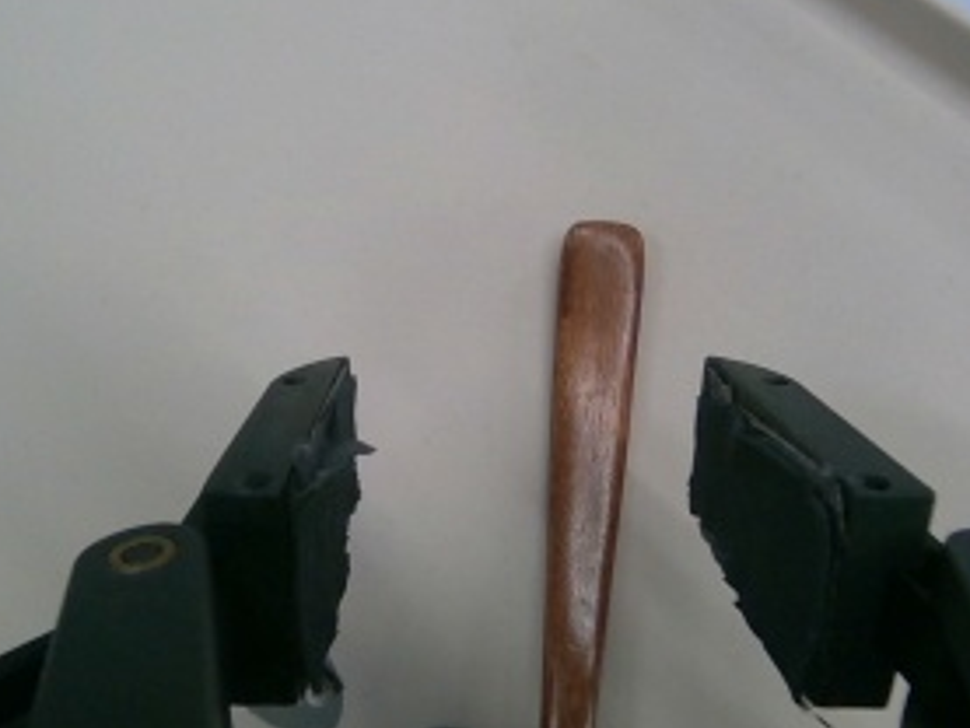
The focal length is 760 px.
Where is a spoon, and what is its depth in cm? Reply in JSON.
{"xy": [590, 481], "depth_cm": 14.5}
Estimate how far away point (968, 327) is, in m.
0.143
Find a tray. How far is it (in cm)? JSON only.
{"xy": [71, 180], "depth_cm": 18.0}
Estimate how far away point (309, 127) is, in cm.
17.5
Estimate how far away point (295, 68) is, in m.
0.179
